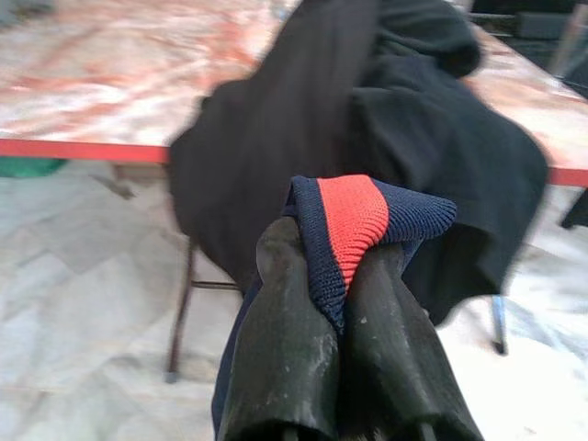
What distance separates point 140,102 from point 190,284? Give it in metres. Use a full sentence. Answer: The distance from point 140,102 to point 190,284 is 0.577 metres.
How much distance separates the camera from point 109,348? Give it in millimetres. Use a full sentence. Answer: Point 109,348 lies at roughly 925 millimetres from the camera.
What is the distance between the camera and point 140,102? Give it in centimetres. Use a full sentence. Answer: Point 140,102 appears at a camera distance of 39.6 centimetres.
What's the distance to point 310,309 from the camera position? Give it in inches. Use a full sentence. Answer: Looking through the camera, point 310,309 is about 2.4 inches away.
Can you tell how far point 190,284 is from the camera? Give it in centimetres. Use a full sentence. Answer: The camera is separated from point 190,284 by 89.3 centimetres.
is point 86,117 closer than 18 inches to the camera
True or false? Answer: True
